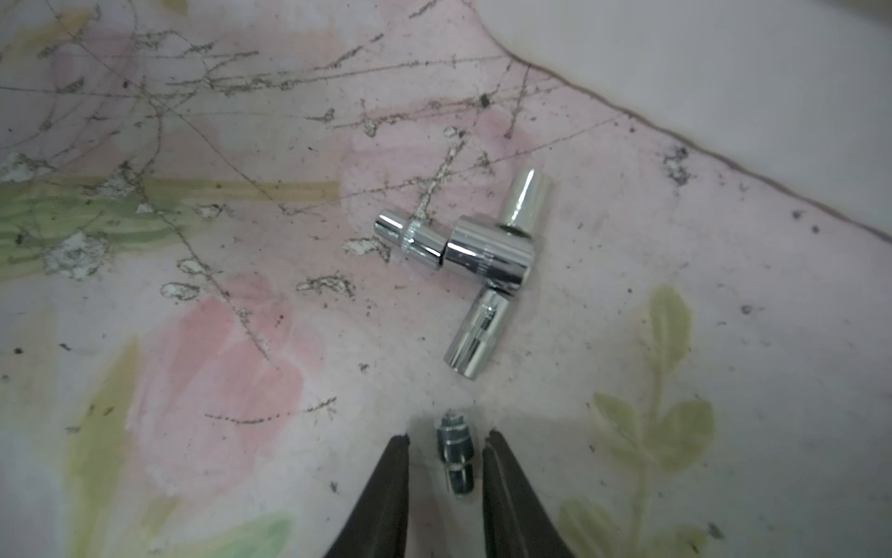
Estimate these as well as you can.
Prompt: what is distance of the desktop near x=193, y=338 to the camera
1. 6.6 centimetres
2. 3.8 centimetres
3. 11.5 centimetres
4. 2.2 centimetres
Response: 3

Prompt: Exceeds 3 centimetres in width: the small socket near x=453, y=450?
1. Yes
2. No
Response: 2

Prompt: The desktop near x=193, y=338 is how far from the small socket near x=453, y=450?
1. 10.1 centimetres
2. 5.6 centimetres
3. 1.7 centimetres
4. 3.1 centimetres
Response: 1

